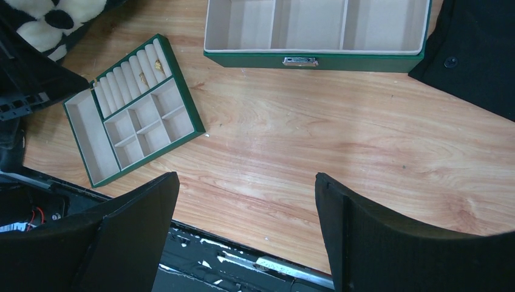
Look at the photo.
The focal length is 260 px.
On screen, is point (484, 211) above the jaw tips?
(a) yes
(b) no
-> b
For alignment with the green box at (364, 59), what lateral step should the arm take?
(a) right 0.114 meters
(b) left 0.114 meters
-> a
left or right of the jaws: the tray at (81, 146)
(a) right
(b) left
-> b
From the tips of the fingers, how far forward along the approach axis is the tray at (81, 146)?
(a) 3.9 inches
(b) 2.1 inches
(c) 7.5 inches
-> c
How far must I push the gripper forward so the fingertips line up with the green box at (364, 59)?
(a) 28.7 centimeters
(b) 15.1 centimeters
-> b
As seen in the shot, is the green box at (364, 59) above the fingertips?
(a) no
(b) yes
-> b
